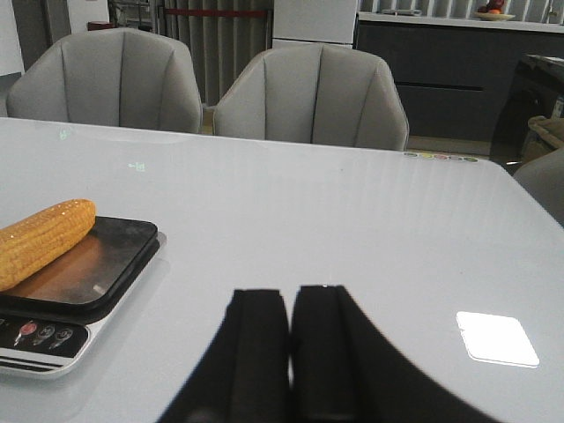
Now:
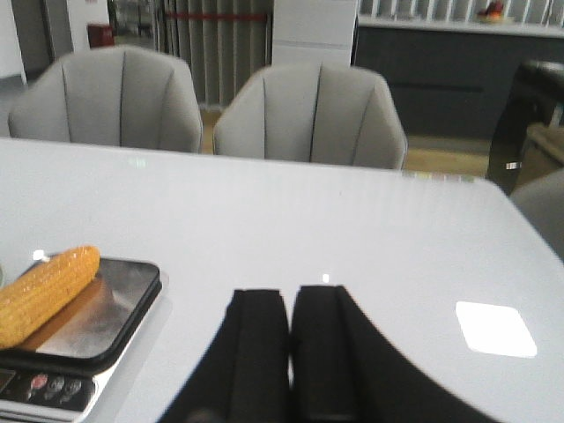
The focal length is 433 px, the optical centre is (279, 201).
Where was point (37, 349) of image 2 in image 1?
[27, 296]
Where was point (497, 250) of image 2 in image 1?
[502, 222]
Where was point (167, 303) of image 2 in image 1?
[165, 263]
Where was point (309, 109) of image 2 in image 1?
[310, 93]
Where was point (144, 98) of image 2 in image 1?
[144, 80]
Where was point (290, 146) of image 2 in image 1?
[290, 131]
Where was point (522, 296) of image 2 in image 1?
[528, 263]
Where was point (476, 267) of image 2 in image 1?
[481, 236]
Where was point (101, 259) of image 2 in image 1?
[97, 217]
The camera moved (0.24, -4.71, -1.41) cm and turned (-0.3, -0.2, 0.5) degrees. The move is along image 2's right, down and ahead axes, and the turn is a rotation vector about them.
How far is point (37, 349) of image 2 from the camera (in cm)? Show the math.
Same point in image 1: (27, 296)
Lens distortion: small
With the camera's turn undone = (27, 296) rotated by (0.3, 0.2, -0.5) degrees = (30, 296)
Shift in y = 296 - 349 = -53 px
Pixels from centre = 296 - 201 = 95 px
Depth = (focal length * move down - pixels from centre * move ahead) / shift = (433 * (-4.71) - 95 * (-1.41)) / (-53) = (-2039.43 - (-133.95)) / (-53) = -1905.48 / (-53) = 36.0 cm
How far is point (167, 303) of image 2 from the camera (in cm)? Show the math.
Same point in image 1: (165, 263)
Lens distortion: small
With the camera's turn undone = (165, 263) rotated by (0.3, 0.2, -0.5) degrees = (167, 262)
Shift in y = 262 - 303 = -41 px
Pixels from centre = 262 - 201 = 61 px
Depth = (focal length * move down - pixels from centre * move ahead) / shift = (433 * (-4.71) - 61 * (-1.41)) / (-41) = (-2039.43 - (-86.01)) / (-41) = -1953.42 / (-41) = 47.6 cm
